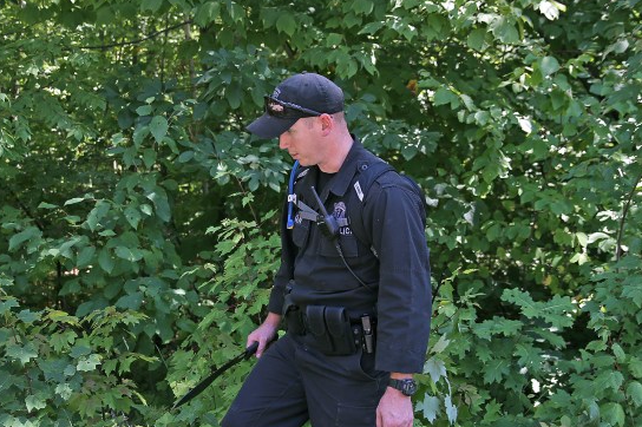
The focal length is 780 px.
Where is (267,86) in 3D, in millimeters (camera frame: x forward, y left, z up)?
(4566, 313, 729)

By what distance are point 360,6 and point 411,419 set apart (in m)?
2.78

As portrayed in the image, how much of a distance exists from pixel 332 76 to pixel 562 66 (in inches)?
56.2

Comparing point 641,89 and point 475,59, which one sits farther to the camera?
point 475,59

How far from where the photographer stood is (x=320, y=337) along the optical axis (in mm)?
2892

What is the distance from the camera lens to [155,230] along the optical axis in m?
4.47

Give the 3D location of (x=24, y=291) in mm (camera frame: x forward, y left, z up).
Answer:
(4652, 1801, -475)

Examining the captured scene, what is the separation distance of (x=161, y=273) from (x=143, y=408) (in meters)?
0.99

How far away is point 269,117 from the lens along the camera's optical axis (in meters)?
2.91

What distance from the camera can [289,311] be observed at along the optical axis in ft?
10.1

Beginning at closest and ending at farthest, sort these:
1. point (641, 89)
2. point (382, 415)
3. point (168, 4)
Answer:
point (382, 415) → point (641, 89) → point (168, 4)

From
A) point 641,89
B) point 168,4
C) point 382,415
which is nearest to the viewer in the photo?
point 382,415

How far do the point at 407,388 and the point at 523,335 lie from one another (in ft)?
5.34

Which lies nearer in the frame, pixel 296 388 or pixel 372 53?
pixel 296 388

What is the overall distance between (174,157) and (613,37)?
9.37 feet

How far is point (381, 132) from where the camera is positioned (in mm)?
4588

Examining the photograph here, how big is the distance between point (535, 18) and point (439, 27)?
1358 mm

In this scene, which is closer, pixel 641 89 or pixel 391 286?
pixel 391 286

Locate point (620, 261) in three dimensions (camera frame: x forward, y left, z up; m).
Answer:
(4.02, -1.51, -0.25)

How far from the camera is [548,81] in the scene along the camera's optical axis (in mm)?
4677

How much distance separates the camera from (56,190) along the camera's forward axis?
5.14 metres

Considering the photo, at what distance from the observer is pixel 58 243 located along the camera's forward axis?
4226 mm

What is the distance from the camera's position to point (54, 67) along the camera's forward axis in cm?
485
